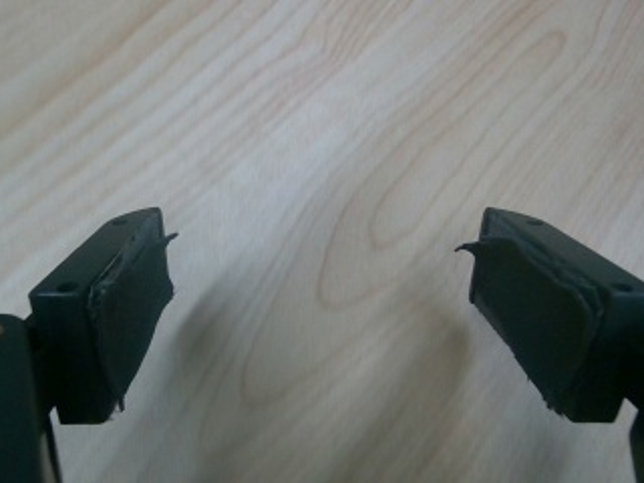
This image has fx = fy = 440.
Pick the farther one: the spot at pixel <630, 57> or the spot at pixel <411, 331>.
Answer:
The spot at pixel <630, 57>.
What's the range from the camera to the spot at pixel <345, 308>? Report lengths in cm.
Answer:
Approximately 12.1 cm.
Depth-wise, which is further back, the spot at pixel <69, 357> or the spot at pixel <361, 323>?
Answer:
The spot at pixel <361, 323>.
Is the gap between the camera and the spot at pixel <87, 451> smaller than 18 cm? True or false?
Answer:
True.
Please tell me the depth of the spot at pixel <361, 45> as seen from the camera. Report lengths in cm.
Answer:
Approximately 15.5 cm.
Estimate, in the real 3D scene, the distance from the spot at pixel <345, 308> to the spot at pixel <361, 323>. Report lengths in cm.
Answer:
Approximately 0.6 cm.
